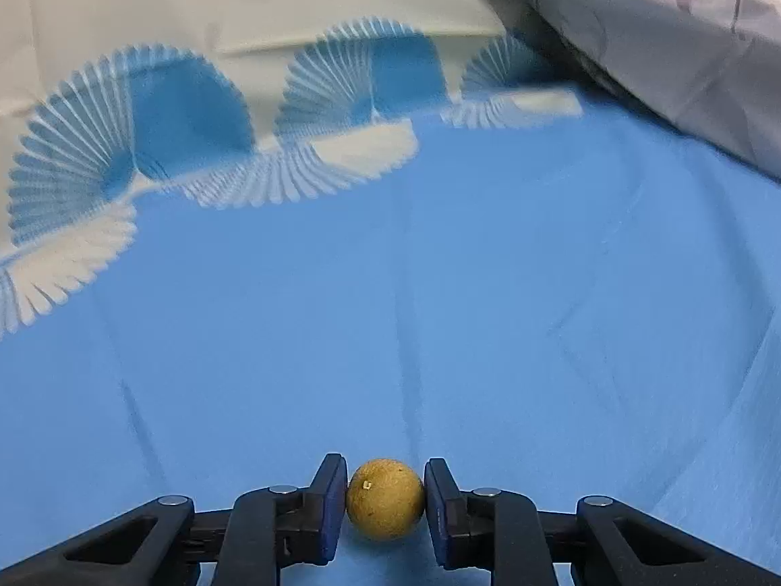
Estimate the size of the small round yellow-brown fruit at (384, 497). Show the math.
Physical span ≈ 2.1 cm
Opposite edges: (361, 530), (408, 466)
Span in pixels = √((408 - 361)² + (530 - 466)²) = 79 px
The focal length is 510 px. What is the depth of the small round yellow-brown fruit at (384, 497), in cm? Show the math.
Distance = focal length · physical span / span in pixels = 510 · 2.1 / 79 = 13.6 cm
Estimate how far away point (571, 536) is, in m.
0.088
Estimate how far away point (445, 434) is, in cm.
19.5
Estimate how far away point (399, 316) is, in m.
0.259
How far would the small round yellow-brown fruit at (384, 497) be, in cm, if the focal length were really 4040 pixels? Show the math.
Distance = focal length · physical span / span in pixels = 4040 · 2.1 / 79 = 107.4 cm
